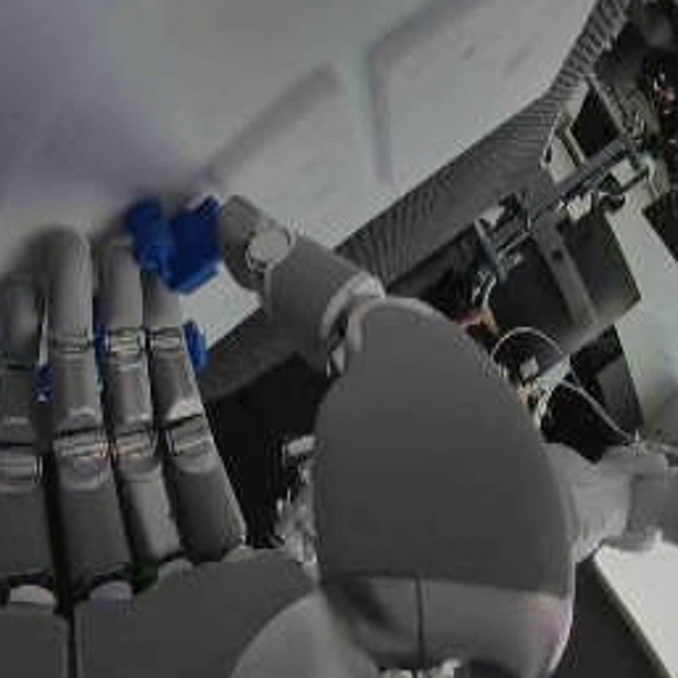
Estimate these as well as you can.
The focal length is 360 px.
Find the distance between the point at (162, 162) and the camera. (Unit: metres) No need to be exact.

Approximately 0.09 m.

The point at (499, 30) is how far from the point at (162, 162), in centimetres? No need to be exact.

~14 cm

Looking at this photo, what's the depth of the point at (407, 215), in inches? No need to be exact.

The camera is 13 in from the point at (407, 215).

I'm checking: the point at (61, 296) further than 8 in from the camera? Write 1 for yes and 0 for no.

0

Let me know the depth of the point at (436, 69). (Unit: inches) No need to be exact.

Close to 5 in.

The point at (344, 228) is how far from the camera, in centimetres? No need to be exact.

That's 24 cm.

